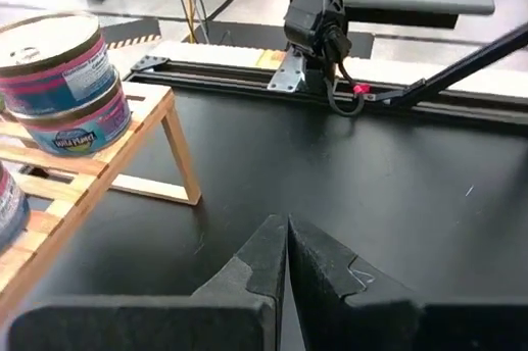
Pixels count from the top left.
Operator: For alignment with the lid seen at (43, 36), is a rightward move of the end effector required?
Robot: no
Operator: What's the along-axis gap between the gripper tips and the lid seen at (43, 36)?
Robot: The lid seen at (43, 36) is 15.3 cm ahead.
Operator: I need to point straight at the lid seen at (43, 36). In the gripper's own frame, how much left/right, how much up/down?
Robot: You'd move 16.1 cm to the left and 6.6 cm up.
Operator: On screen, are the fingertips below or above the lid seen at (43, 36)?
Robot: In the 2D image, the fingertips are below the lid seen at (43, 36).
